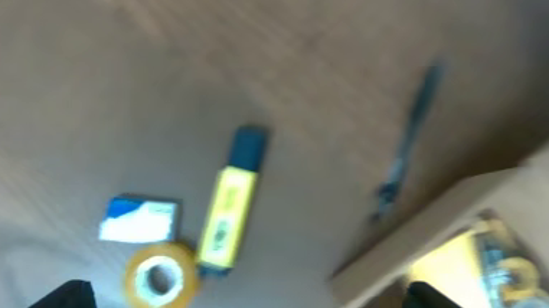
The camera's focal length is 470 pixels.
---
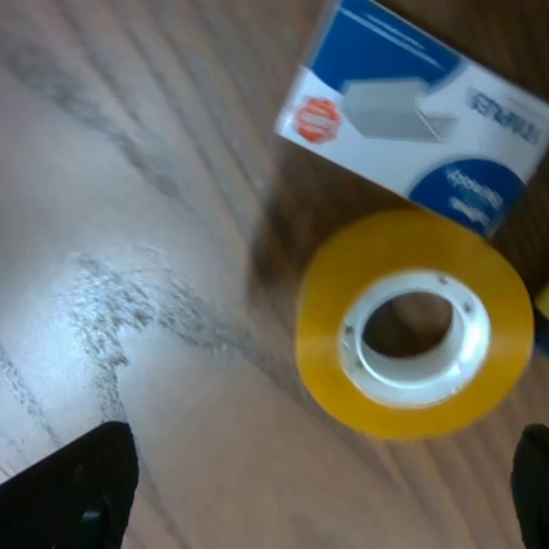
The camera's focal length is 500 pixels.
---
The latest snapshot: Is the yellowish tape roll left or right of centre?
Right.
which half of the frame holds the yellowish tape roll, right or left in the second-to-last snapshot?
Left.
